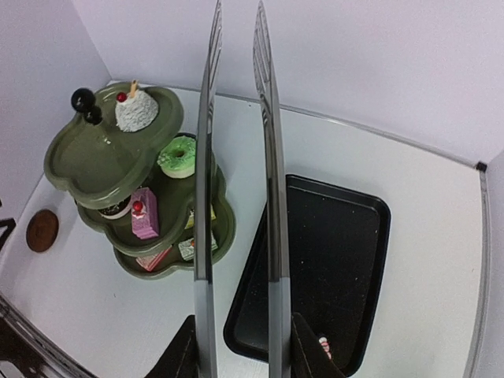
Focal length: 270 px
Prompt: Looking through the gripper camera, what's the vertical distance between the gripper's aim line and the cherry at (121, 97)? [centimeters]
Response: up: 5.9

Prompt: Determine whether the pink slice at (143, 213) is within 20 centimeters of the end-effector fingertips.
Response: No

Prompt: Give the along-axis distance from the fingertip plane to the cherry at (121, 97). [centimeters] Number only.
Response: 25.4

Prompt: Does the cherry at (121, 97) lie left or right of the jaws?
Response: left

